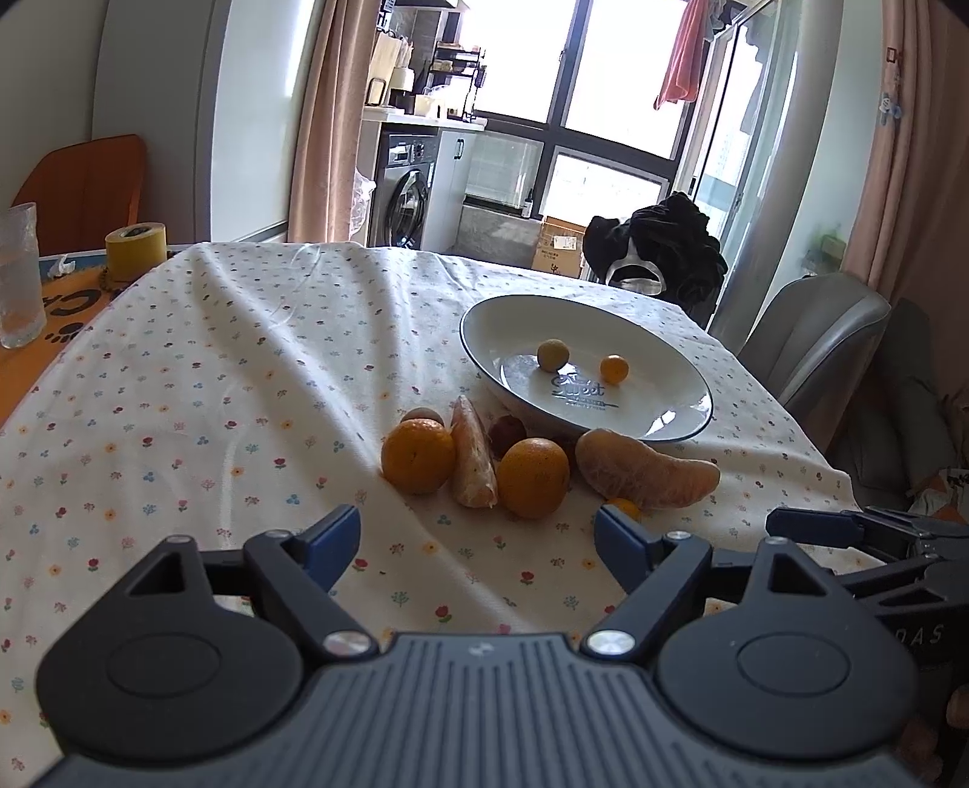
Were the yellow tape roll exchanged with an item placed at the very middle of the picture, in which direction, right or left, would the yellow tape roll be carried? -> Right
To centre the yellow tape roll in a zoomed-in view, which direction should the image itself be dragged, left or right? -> Right
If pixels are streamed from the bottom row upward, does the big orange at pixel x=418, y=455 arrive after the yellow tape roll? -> No
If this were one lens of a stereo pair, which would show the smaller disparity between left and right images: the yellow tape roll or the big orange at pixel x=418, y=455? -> The yellow tape roll
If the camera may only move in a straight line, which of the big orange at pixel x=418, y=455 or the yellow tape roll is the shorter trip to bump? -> The big orange
